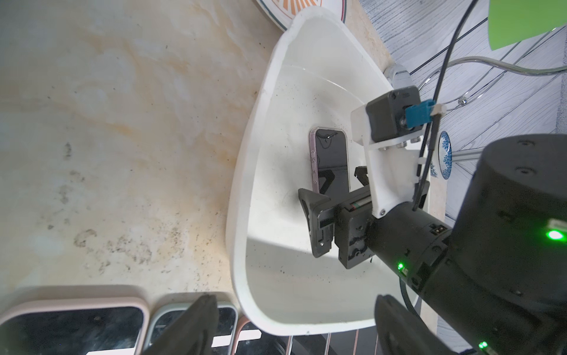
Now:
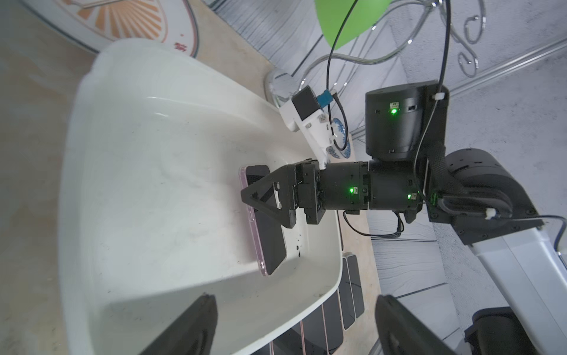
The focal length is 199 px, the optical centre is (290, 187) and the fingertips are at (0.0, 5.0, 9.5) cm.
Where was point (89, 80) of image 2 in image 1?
[286, 37]
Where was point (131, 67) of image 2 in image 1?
[306, 33]
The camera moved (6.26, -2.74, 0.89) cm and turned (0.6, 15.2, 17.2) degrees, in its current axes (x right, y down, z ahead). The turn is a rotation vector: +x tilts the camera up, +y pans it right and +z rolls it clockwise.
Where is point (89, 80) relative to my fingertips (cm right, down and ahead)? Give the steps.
Match in image 1: (286, 37)
Lens distortion: small
With the camera's turn undone = (286, 37) rotated by (-0.6, -15.2, -17.2) degrees = (185, 46)
Disparity in x = 185 − 89 = 96 px
Pixels from centre = 185 − 290 = -105 px
Depth = (focal length × move right − pixels from centre × move ahead) / disparity = (199 × 6.26 − (-105) × 0.89) / 96 = (1245.74 − (-93.45)) / 96 = 1339.19 / 96 = 13.9 cm
Right of the camera ≈ -14.0 cm
Down from the camera ≈ -7.0 cm
From the fingertips = (right, down, depth) − fingertips = (-14.0, -7.0, 13.9) − (0.0, 5.0, 9.5) = (-14.0, -12.0, 4.4) cm
Between the fingers? no
